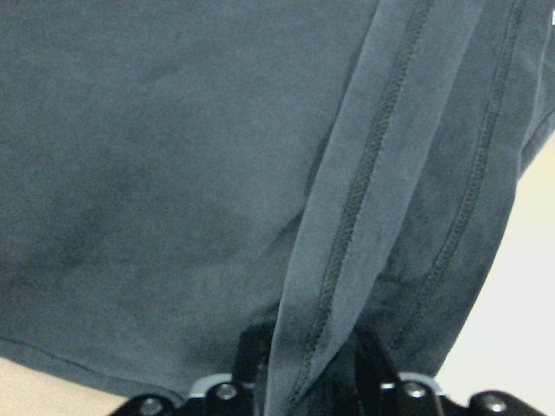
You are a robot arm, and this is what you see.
The stitched hem at (347,235) closer than pixel (503,33)? (Y/N)
Y
Where along the depth axis is the garment at (156,173), counting from the camera?
About 0.159 metres
How long would a straight line from the stitched hem at (347,235) to pixel (205,328) be?
About 0.065 metres
